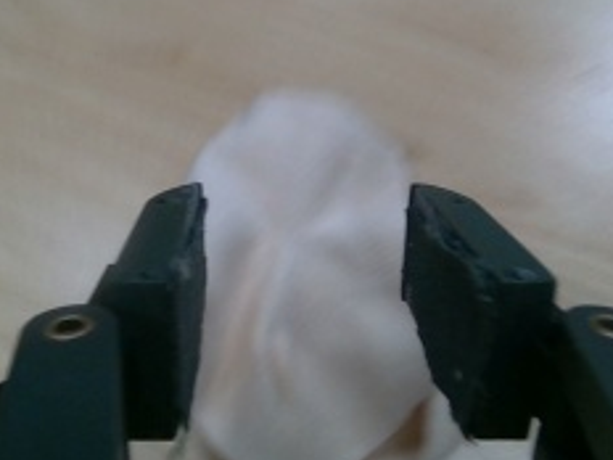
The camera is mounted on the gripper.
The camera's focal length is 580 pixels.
the spot at pixel 165,347 camera distance - 70 millimetres
the spot at pixel 360,376 camera distance - 143 millimetres
the spot at pixel 80,144 camera distance - 181 millimetres
the spot at pixel 352,170 camera distance - 174 millimetres
the spot at pixel 223,109 camera distance - 189 millimetres
the spot at pixel 487,426 camera distance - 77 millimetres
estimated depth of the spot at pixel 334,46 - 206 millimetres
